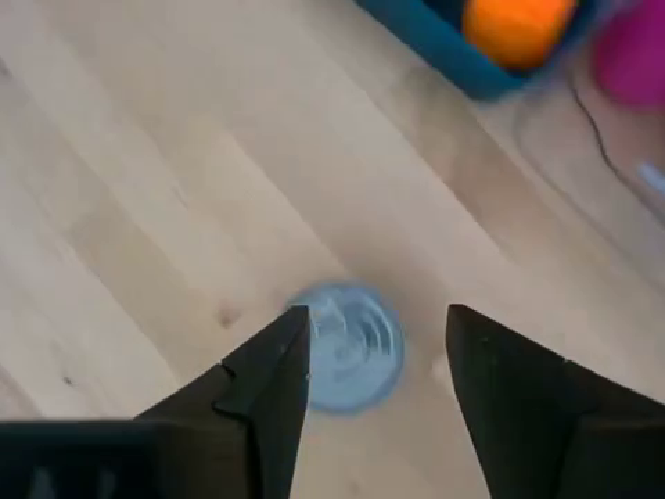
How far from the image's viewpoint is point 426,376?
12.47 inches

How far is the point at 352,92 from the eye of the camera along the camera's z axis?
32.4 centimetres

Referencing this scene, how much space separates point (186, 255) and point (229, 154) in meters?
0.08

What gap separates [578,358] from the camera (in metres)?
0.32

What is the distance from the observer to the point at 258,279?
0.32 metres

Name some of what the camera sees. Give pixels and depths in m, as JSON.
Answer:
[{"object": "can", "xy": [344, 348], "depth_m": 0.311}]

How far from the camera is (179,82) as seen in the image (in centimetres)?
32.9

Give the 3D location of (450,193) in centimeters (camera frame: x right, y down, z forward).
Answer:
(8.5, -4.0, 31.9)

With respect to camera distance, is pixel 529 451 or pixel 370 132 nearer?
pixel 529 451

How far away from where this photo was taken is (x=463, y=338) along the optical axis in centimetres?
9.3

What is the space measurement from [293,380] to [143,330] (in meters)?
0.28

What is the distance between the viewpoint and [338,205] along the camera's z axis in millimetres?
322

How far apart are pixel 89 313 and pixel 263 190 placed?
0.15 meters

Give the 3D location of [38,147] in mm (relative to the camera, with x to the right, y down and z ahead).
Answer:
(-216, -75, 331)

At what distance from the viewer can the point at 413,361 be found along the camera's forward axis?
12.49 inches

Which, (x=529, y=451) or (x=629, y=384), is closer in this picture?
(x=529, y=451)

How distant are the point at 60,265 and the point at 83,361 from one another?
71 millimetres

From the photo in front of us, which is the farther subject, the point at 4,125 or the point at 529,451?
the point at 4,125
